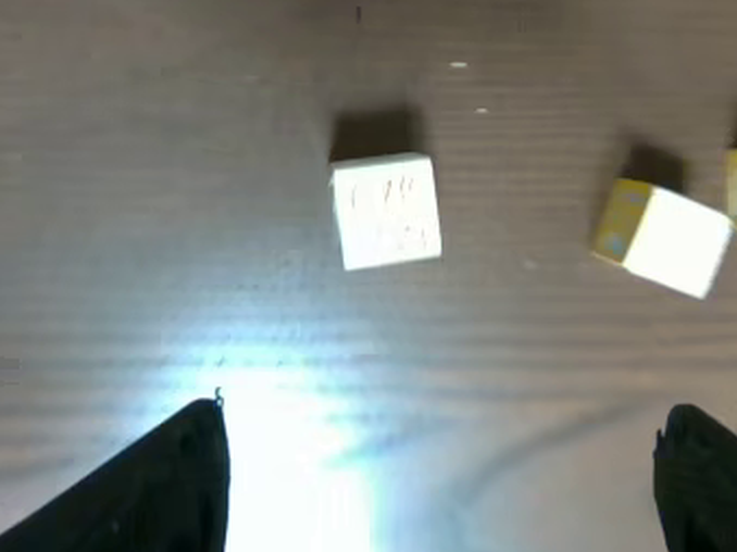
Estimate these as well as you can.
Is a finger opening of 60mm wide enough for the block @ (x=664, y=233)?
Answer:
yes
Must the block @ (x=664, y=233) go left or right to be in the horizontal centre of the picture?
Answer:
left
